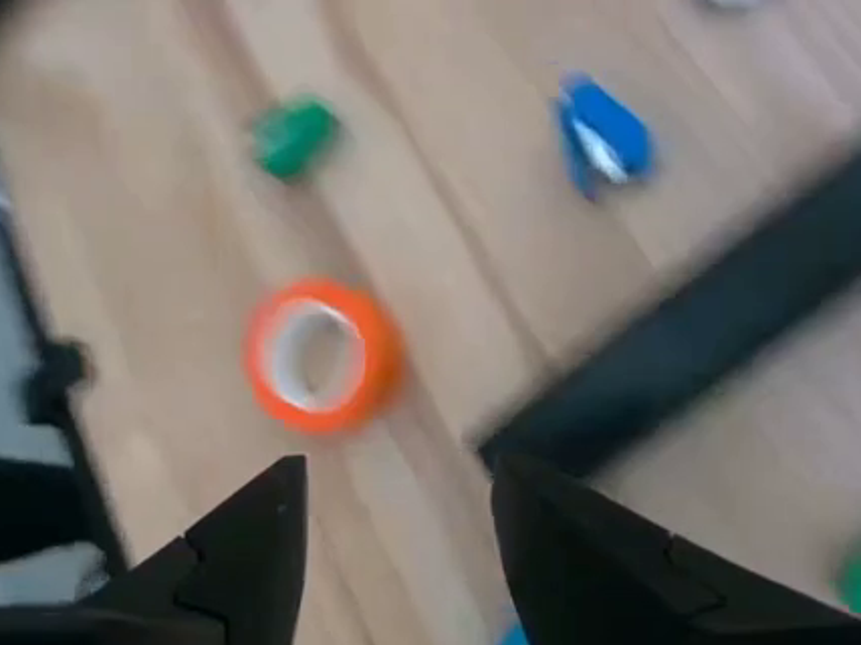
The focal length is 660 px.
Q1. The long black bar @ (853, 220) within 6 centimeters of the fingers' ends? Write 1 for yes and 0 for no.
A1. 0

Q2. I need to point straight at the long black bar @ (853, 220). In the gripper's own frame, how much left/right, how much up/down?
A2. right: 12.3 centimeters; up: 3.2 centimeters

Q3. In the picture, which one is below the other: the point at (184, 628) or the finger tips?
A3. the point at (184, 628)

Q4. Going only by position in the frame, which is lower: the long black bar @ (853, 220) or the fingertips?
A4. the fingertips

